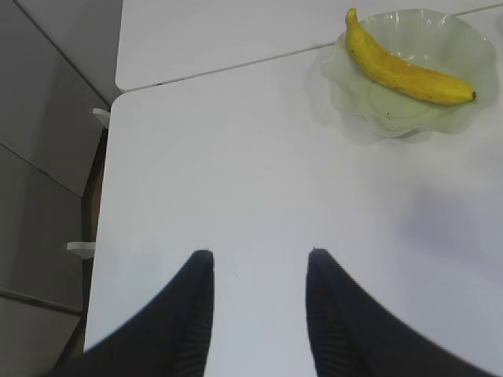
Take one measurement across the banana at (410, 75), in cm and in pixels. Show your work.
Real span ≈ 17.3 cm
Edges: (347, 33), (454, 104)
Span in the image = √((454 − 347)² + (104 − 33)²) = 128 px
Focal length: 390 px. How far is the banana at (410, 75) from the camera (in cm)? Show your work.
Distance from the camera = focal length × real span ÷ span in the image = 390 × 17.3 ÷ 128 = 52.7 cm
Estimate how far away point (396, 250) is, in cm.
45.5
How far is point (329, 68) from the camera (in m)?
0.55
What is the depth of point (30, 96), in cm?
121.2
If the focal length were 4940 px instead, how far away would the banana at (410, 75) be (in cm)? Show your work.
Distance from the camera = focal length × real span ÷ span in the image = 4940 × 17.3 ÷ 128 = 667.7 cm
